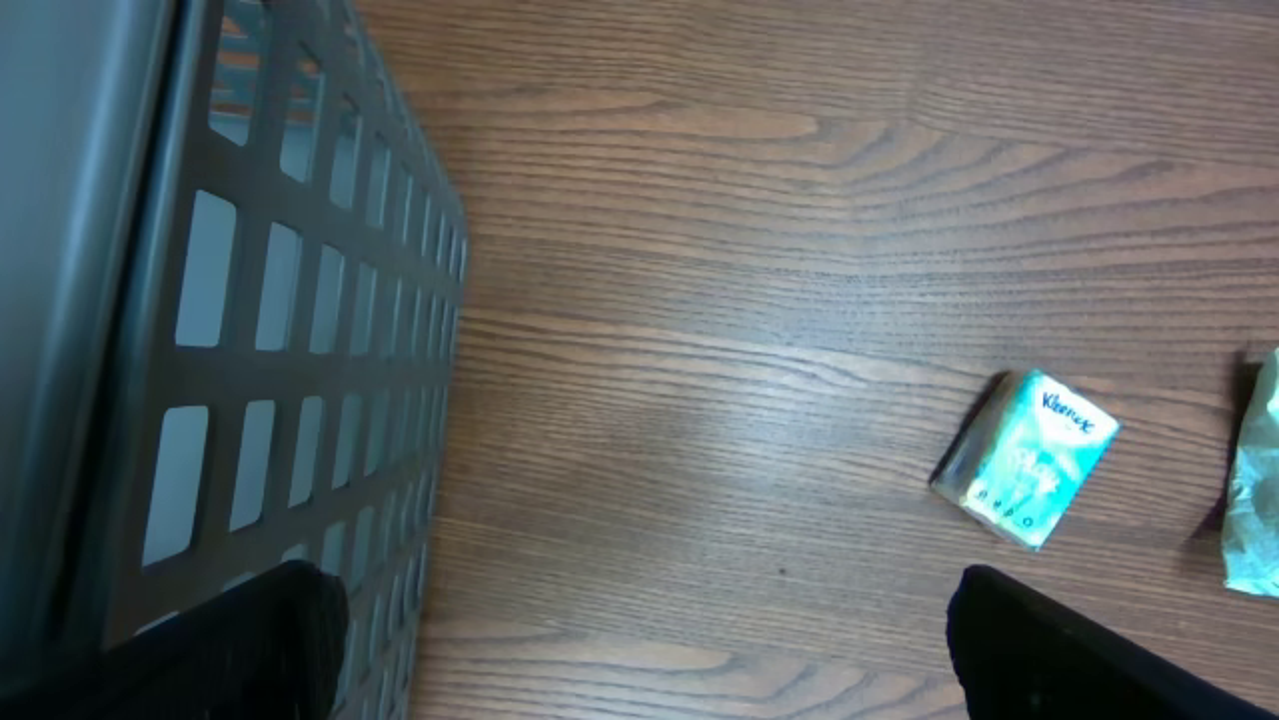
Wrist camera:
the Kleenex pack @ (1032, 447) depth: 12 in
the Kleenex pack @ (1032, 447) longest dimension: 3 in
